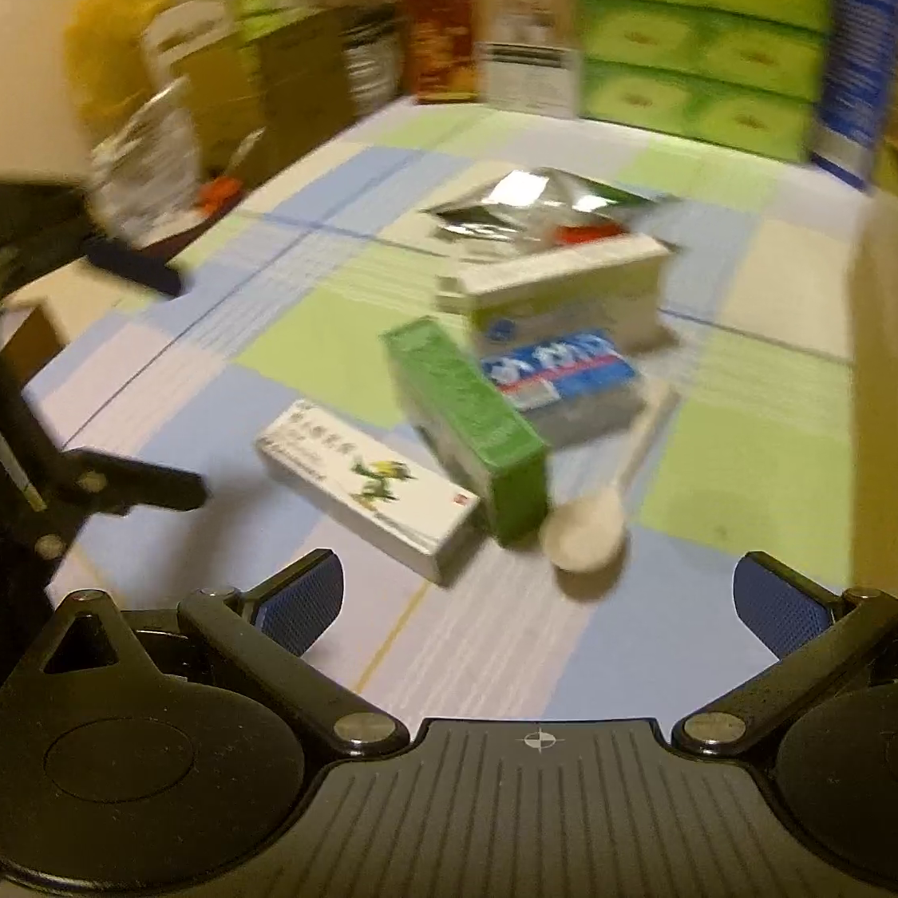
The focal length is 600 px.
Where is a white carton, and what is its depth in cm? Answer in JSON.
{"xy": [396, 503], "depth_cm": 27.0}
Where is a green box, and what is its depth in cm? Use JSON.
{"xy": [476, 431], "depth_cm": 26.0}
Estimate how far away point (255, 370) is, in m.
0.378
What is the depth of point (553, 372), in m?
0.324
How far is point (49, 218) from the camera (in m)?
0.168
